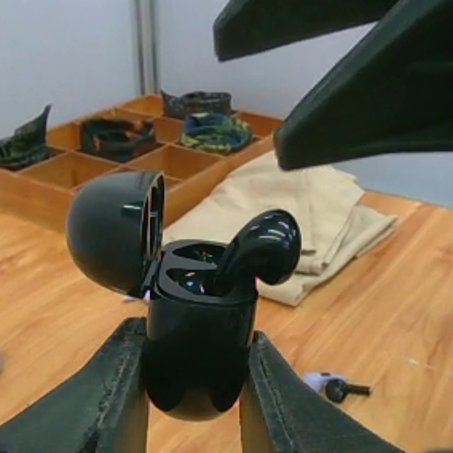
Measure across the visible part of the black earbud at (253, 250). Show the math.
Real size: about 1.6 cm
Edge pixels: (220, 257), (300, 241)
Apparent size = sqrt((300 - 220)^2 + (257 - 241)^2) = 82 px
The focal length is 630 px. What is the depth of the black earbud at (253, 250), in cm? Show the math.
Depth = focal length * real size / apparent size = 630 * 1.6 / 82 = 12.3 cm
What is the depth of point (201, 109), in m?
0.83
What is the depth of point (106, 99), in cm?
93.0
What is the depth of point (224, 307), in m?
0.11
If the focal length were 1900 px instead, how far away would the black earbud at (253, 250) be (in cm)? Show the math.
Depth = focal length * real size / apparent size = 1900 * 1.6 / 82 = 37.1 cm
